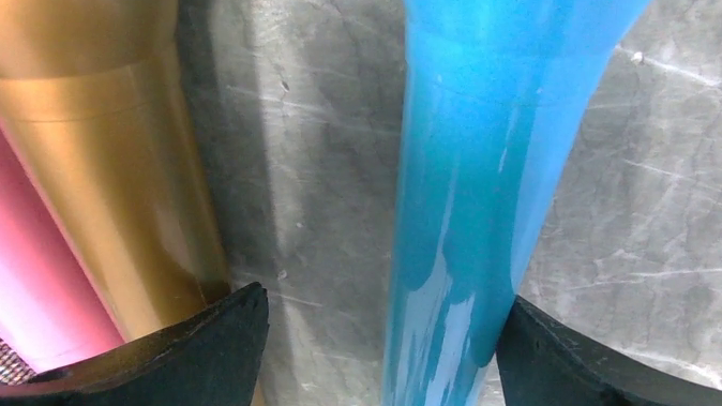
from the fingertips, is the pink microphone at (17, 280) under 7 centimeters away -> No.
